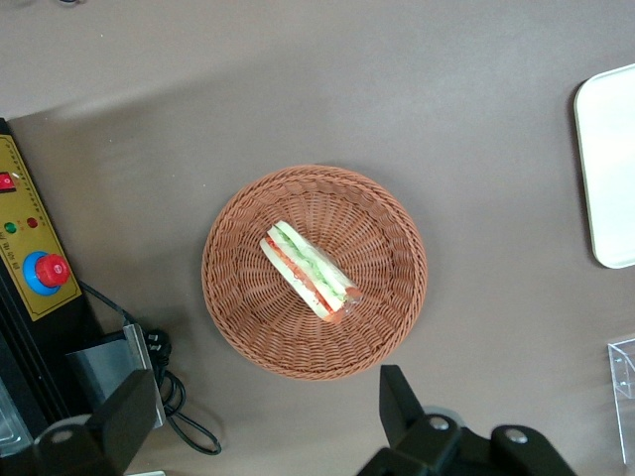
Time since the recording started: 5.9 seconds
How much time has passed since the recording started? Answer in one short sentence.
5.9 seconds have passed since the recording started.

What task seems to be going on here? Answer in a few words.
Moving a sandwich with a basket

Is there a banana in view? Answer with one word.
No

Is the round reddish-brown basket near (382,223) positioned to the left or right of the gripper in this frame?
right

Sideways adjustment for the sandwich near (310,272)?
right by 2 mm

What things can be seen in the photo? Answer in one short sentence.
There is a wrapped sandwich in a round woven basket, a machine with a yellow panel and a red button, a black cable, a white flat object, a clear plastic object and black gripper parts.

